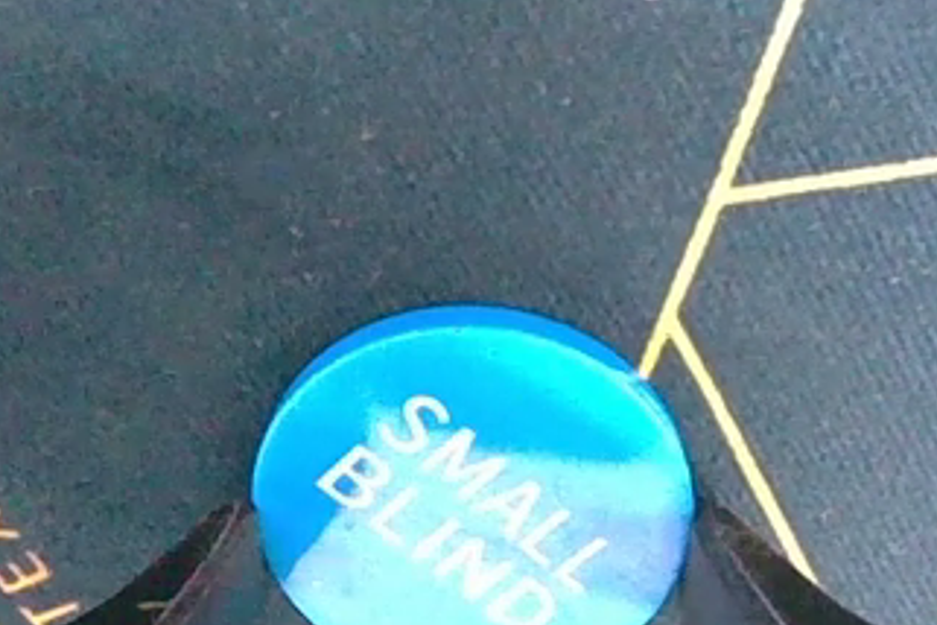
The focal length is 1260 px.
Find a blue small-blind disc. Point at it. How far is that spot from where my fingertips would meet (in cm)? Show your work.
Where the fingertips would meet: pixel (486, 520), depth ≈ 14.9 cm
Blue small-blind disc: pixel (468, 480), depth ≈ 13.9 cm
Forward = object depth - fingertip depth = 13.9 - 14.9 = -1.0 cm
Right of the fingertips ≈ -0.2 cm
Down from the fingertips ≈ -0.6 cm
Distance = √(forward² + right² + down²) = √((-1.0)² + (-0.2)² + (-0.6)²) = 1.2 cm
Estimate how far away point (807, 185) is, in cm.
12.7
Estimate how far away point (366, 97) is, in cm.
12.6
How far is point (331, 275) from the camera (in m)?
0.14
